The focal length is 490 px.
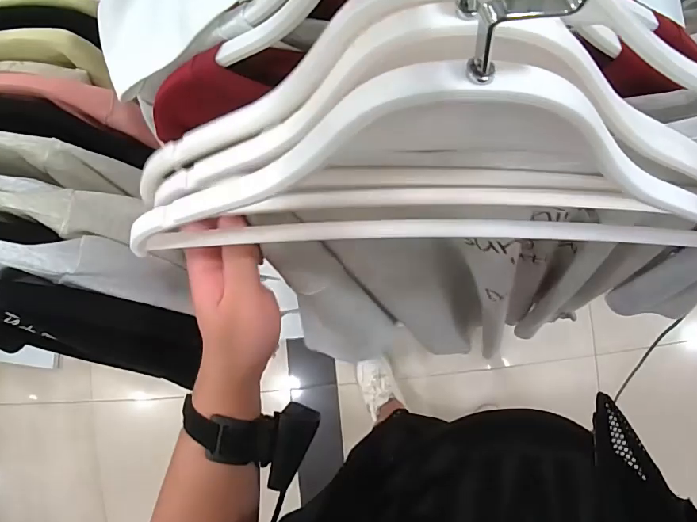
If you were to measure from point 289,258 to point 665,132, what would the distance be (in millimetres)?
272

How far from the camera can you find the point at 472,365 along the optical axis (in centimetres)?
139.8

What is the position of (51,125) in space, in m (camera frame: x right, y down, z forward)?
(-0.275, -0.137, 0.387)

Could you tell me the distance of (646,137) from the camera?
17.3cm

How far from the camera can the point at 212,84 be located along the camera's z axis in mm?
265

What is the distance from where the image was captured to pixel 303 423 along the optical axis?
36.2cm

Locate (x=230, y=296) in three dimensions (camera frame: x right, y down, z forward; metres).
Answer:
(-0.077, 0.023, 0.313)

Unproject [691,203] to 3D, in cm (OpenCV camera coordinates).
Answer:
(16.5, -3.3, 19.1)

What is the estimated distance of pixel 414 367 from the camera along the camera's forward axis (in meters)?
1.360

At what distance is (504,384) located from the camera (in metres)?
1.375

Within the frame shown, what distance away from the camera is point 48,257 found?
300 millimetres

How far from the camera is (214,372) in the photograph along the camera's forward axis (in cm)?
33.4

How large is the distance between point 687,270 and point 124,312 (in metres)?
0.499

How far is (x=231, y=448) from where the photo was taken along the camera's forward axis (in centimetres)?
33.5
